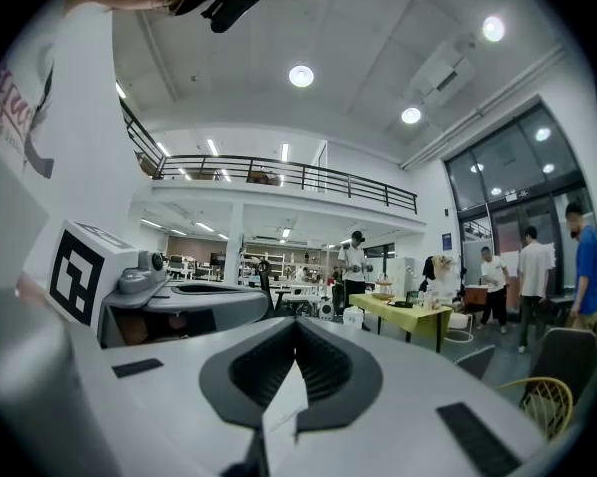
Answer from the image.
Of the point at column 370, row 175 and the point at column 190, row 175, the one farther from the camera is the point at column 370, row 175.
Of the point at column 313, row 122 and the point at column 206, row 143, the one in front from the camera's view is the point at column 313, row 122.
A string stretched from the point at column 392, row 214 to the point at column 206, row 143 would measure 24.5 ft.
